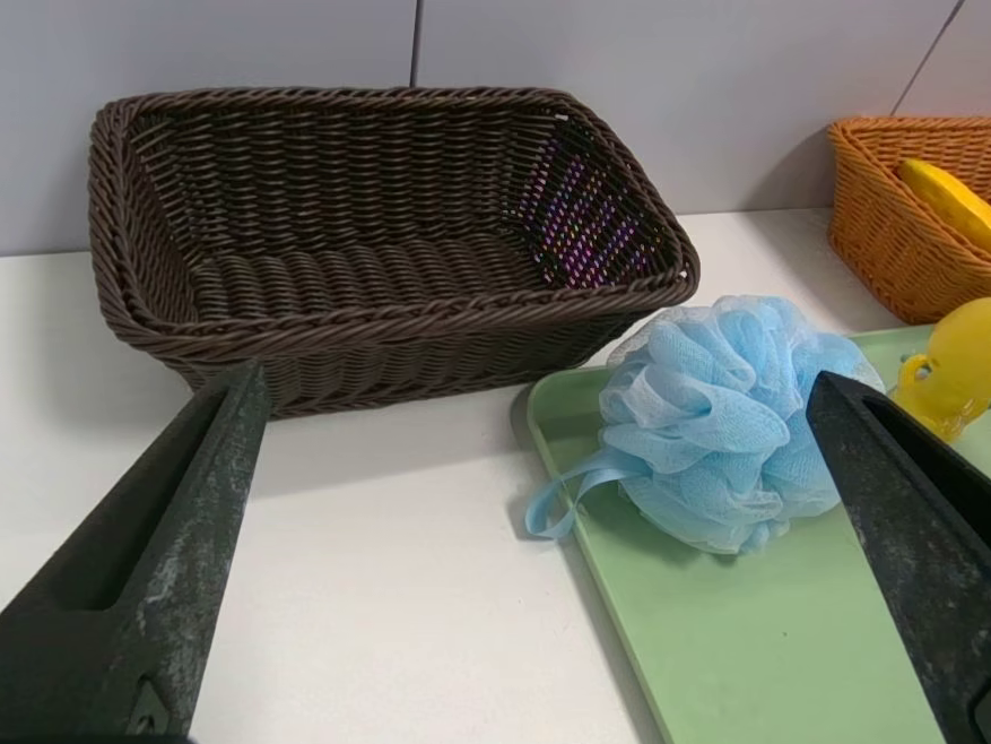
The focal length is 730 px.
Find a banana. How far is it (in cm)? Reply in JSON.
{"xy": [950, 199], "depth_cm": 57.9}
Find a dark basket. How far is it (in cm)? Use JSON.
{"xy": [408, 241], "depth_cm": 50.0}
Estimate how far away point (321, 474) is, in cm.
38.4
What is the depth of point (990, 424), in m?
0.488
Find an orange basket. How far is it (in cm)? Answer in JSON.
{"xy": [915, 261], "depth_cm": 51.2}
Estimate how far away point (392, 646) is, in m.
0.330
